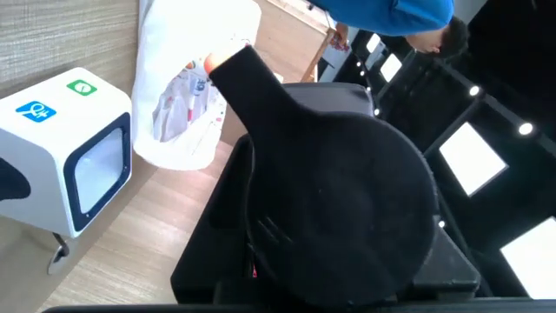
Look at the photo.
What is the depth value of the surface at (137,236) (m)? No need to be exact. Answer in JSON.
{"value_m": 0.58}
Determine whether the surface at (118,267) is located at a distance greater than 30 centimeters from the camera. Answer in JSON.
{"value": true}
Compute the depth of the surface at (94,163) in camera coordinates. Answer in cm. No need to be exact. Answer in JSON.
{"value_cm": 24}
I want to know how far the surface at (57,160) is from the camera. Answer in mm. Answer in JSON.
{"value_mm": 196}
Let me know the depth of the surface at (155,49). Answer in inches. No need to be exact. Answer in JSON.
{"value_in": 12}
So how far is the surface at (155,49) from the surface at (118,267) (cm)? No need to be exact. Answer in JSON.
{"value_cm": 41}
